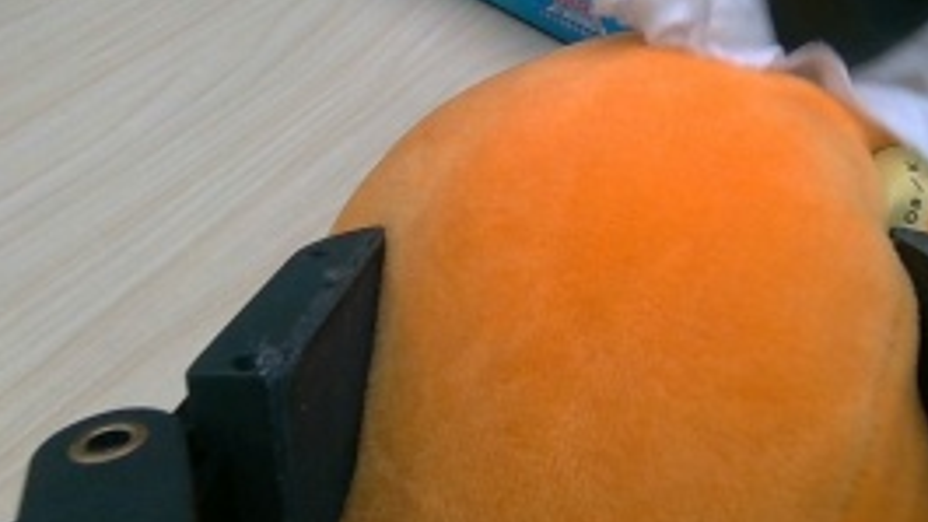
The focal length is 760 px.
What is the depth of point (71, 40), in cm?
33.6
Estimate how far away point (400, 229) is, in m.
0.09
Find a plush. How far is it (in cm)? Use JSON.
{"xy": [653, 474], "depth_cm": 6.9}
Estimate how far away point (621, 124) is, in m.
0.08
